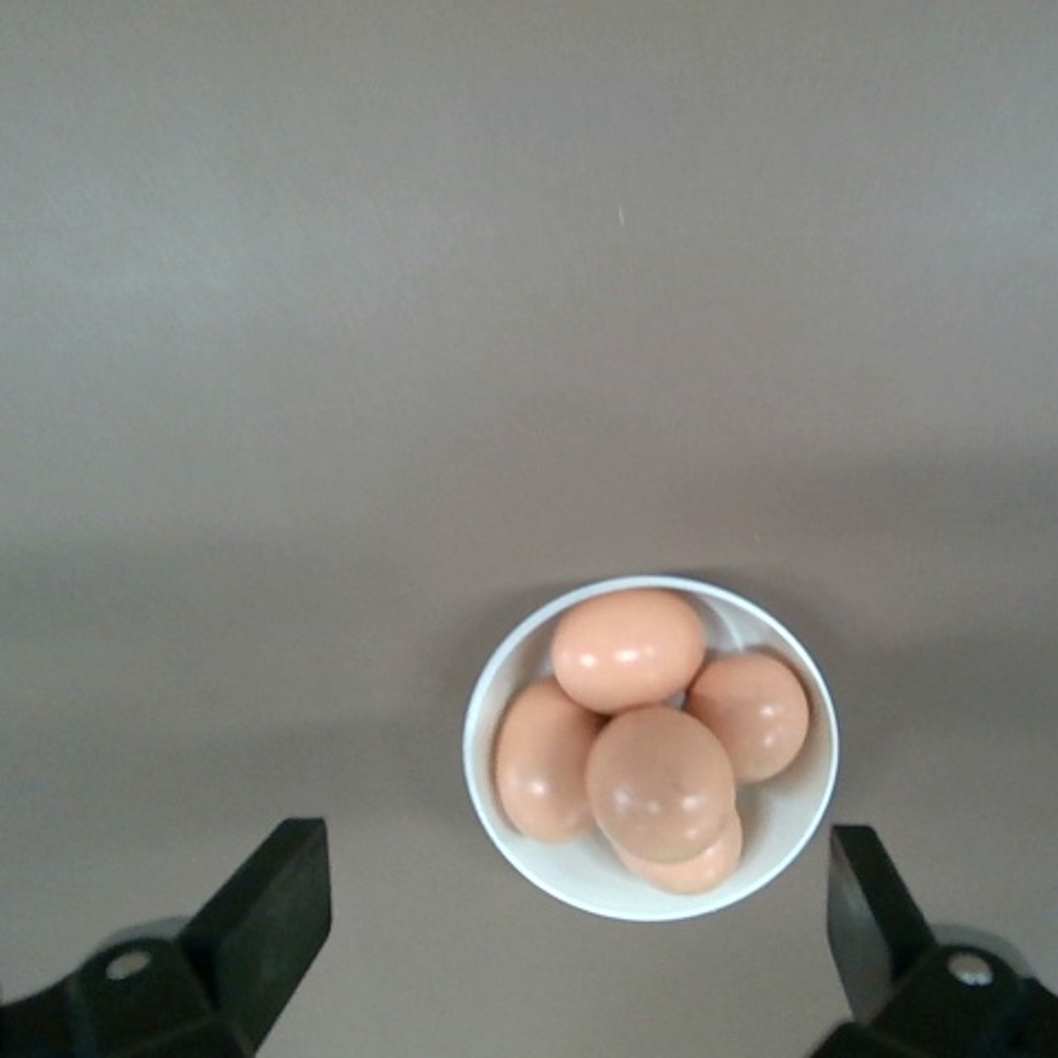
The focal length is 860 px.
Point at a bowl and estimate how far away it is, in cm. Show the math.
Position in the image: (580, 871)
Edge pixels: (463, 748), (836, 748)
Size in pixels = 836 − 463 = 373 px
Real size ≈ 12.1 cm
Distance from the camera = focal length × real size / size in pixels = 860 × 12.1 / 373 = 27.9 cm
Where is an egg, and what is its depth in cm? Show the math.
Position in the image: (629, 649)
Edge pixels: (555, 667), (702, 630)
Size in pixels = √((702 − 555)² + (667 − 630)²) = 152 px
Real size ≈ 4.9 cm
Distance from the camera = focal length × real size / size in pixels = 860 × 4.9 / 152 = 27.7 cm
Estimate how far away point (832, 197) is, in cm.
28.1
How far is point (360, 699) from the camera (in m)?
0.315
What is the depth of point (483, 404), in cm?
29.3
